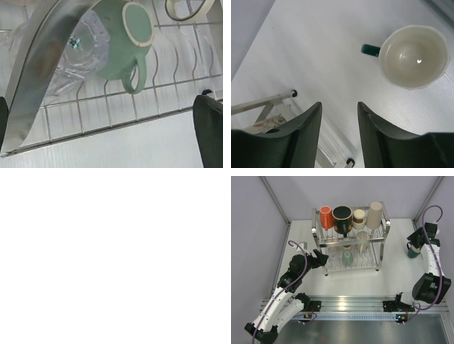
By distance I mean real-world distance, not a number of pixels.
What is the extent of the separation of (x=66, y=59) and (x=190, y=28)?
1.155 ft

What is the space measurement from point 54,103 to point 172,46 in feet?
0.743

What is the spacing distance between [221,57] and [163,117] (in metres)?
0.128

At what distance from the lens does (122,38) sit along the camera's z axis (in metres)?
0.338

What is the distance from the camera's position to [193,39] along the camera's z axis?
56.1 cm

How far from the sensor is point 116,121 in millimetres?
441

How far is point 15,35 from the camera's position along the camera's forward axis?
0.379 meters

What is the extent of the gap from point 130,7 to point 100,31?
7.4cm

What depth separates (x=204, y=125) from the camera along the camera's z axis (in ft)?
0.452

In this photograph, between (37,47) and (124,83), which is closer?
(37,47)

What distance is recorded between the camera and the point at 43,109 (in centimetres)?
38.5

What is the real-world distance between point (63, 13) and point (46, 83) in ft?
0.180

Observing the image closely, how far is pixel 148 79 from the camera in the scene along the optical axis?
486mm

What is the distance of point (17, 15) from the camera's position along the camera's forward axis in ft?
1.268

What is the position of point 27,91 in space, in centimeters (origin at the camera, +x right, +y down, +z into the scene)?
(-4.5, 0.4, 17.5)

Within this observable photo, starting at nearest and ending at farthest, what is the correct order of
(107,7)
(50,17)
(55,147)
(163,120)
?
(50,17) < (107,7) < (55,147) < (163,120)

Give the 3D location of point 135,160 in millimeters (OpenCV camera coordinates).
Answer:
(31, 101, 447)

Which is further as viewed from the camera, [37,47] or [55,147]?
[55,147]

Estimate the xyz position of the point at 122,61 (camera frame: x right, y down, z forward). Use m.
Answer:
(0.012, -0.024, 0.354)

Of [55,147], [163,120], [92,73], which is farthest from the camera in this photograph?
[163,120]

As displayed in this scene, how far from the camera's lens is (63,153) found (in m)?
0.391

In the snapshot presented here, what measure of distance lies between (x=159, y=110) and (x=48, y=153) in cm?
18.2
